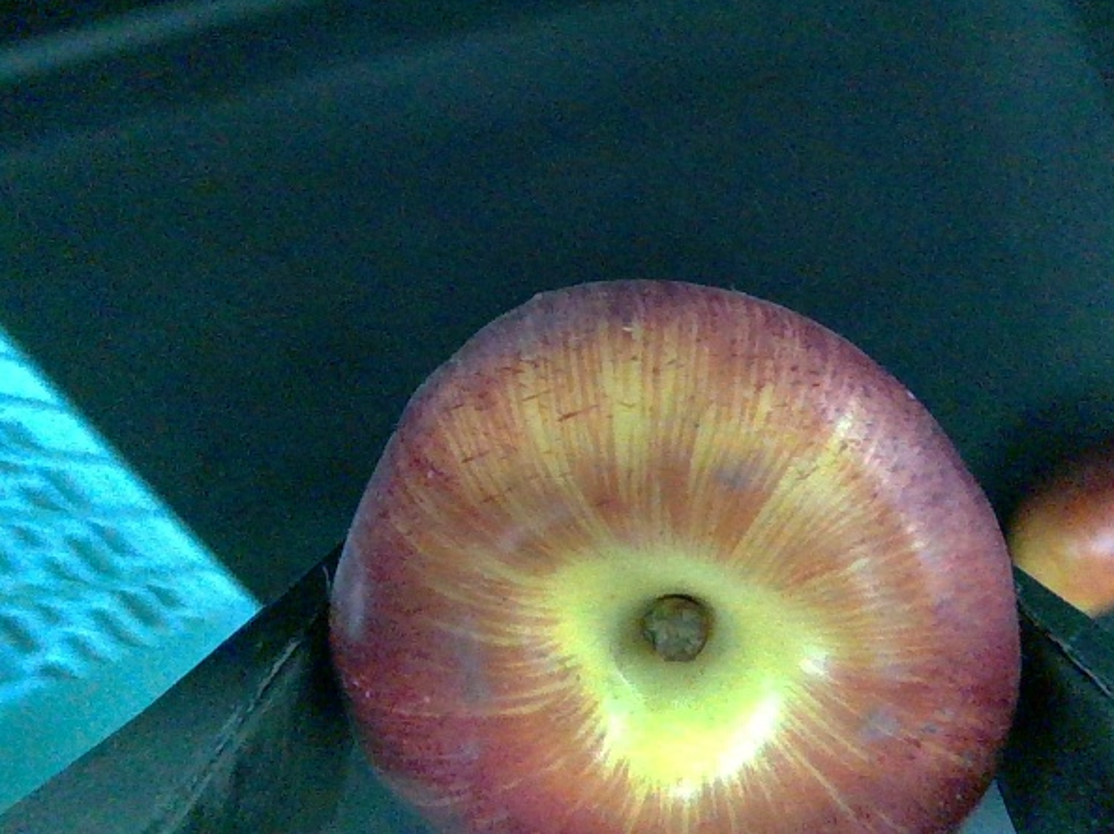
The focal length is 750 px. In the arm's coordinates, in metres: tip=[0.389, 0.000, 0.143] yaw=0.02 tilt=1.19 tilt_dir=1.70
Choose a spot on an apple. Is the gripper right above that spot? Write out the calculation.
Apple: at (672, 580)
Going straight down, the gripper lands at: (658, 560)
Gap right in the picture ≈ 0.006 m
Gap up in the picture ≈ -0.016 m
Picture right, in the arm's axes = (cos(yaw), sin(yaw)) = (cos(0.02), sin(0.02)) = (1.000, 0.020)
Picture up, in the arm's axes = (-sin(yaw), cos(yaw)) = (-0.020, 1.000)
Move = gap right * picture right + gap up * picture up = 0.006 * (1.000, 0.020) + (-0.016) * (-0.020, 1.000) = (0.006, -0.016) m
Goal = tip + move = (0.389, 0.000) + (0.006, -0.016) = (0.395, -0.016) m
Length of the move = sqrt(0.006^2 + (-0.016)^2) = 0.017 m
Lined up (within 0.02 m)? 0.017 < 0.02, so yes
